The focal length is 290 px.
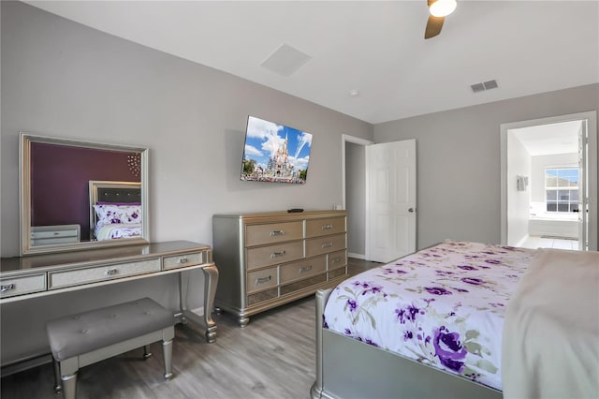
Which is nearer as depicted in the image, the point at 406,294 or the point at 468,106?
the point at 406,294

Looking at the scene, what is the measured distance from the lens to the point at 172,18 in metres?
2.44

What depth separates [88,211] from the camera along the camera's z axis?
2273mm

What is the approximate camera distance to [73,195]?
2.21m

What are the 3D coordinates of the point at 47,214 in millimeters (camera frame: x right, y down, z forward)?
(-1816, 111, 2082)

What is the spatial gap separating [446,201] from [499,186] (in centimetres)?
73

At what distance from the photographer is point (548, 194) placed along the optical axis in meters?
8.78

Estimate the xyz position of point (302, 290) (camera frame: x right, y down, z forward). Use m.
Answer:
(0.04, 1.02, 3.24)

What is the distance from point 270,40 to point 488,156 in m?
3.49

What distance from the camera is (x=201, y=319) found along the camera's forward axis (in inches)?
99.8

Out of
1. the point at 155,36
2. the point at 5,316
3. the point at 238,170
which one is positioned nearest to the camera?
the point at 5,316

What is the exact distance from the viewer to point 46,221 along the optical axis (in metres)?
2.08

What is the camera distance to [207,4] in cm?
240

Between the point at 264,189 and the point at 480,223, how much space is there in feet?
10.7

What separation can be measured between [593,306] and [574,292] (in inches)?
6.5

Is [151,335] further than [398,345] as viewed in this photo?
Yes

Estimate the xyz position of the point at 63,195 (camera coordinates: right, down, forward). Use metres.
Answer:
(-1.76, -0.03, 2.15)

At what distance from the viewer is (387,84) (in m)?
4.10

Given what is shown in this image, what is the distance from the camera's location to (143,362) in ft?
6.97

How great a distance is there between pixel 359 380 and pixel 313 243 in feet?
6.52

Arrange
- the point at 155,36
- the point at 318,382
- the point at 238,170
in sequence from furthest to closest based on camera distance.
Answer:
the point at 238,170
the point at 155,36
the point at 318,382

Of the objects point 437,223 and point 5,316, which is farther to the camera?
point 437,223

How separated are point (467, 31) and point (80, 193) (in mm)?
3977
